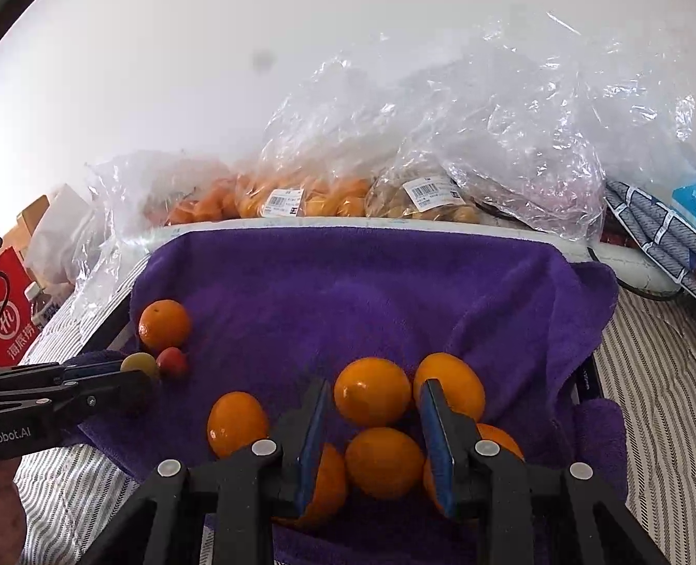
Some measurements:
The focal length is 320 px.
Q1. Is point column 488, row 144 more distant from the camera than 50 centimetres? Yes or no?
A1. no

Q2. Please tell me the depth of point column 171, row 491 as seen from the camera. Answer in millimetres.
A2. around 55 millimetres

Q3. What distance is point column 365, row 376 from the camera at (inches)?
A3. around 4.8 inches

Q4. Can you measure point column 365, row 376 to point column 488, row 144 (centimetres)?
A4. around 25.0 centimetres

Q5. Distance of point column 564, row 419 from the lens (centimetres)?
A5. around 10.7 centimetres

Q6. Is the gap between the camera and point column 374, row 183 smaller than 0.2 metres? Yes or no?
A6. no

